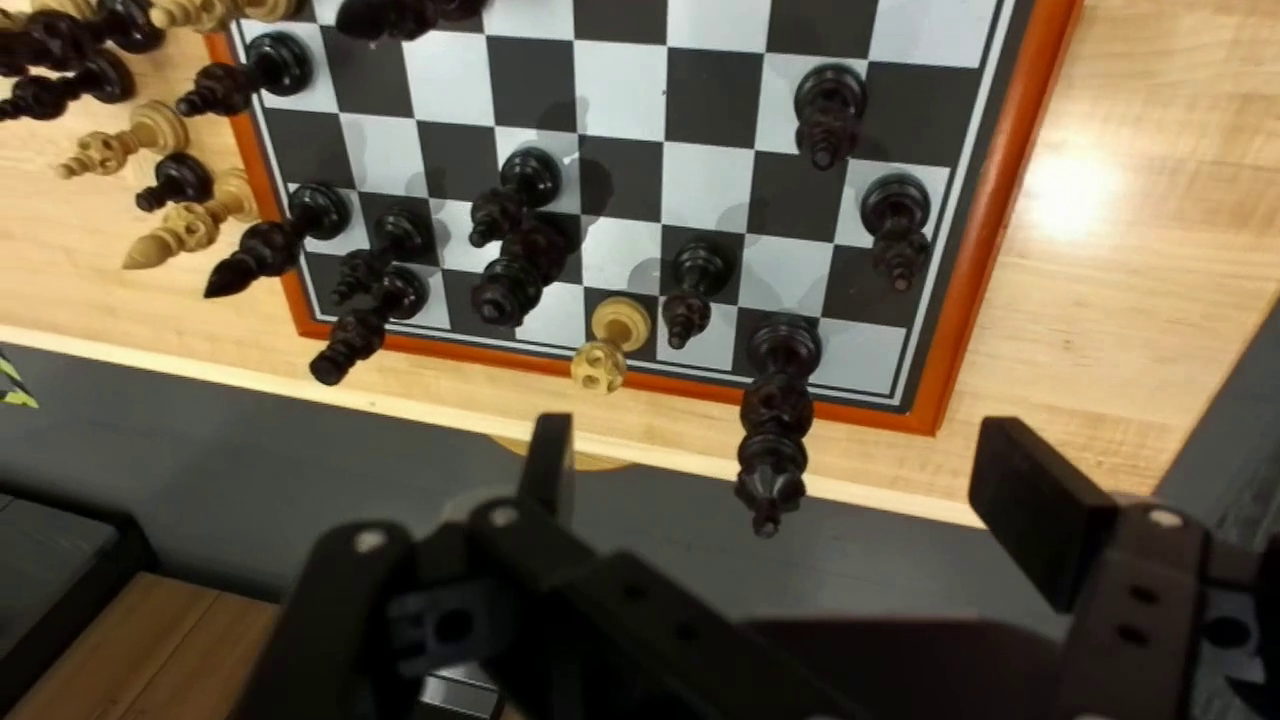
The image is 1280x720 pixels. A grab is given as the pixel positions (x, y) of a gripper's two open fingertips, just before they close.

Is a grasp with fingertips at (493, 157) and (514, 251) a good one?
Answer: Yes

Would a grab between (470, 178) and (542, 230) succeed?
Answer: Yes

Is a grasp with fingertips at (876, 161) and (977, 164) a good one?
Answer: No

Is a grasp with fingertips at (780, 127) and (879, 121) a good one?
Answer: Yes

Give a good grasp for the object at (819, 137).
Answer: [[825, 33], [829, 203]]

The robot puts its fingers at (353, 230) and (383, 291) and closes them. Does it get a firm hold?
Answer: Yes

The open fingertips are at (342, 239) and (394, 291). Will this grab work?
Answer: Yes

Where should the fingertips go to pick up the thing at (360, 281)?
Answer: [[339, 228], [403, 294]]

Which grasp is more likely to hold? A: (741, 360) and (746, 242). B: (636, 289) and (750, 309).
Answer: B

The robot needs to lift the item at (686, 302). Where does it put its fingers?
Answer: [[632, 308], [755, 291]]

